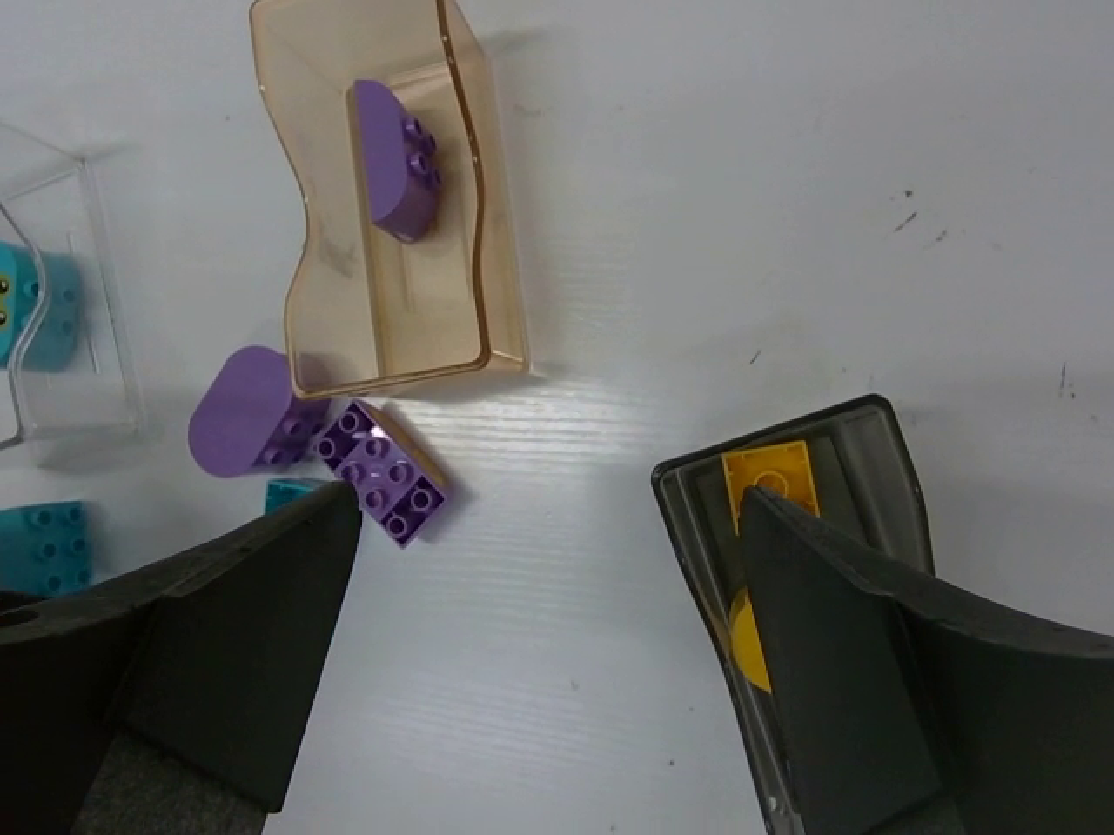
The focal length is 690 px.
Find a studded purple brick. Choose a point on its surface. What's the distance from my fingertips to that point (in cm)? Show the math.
Where the fingertips would meet: pixel (545, 500), depth ≈ 14.9 cm
Studded purple brick: pixel (366, 447), depth ≈ 29.8 cm
Forward = object depth - fingertip depth = 29.8 - 14.9 = 14.9 cm
Right of the fingertips ≈ -8.4 cm
Down from the fingertips ≈ -0.4 cm
Distance = √(forward² + right² + down²) = √(14.9² + (-8.4)² + (-0.4)²) = 17.1 cm
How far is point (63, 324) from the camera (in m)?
0.343
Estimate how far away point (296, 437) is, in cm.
31.1
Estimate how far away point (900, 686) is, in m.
0.075
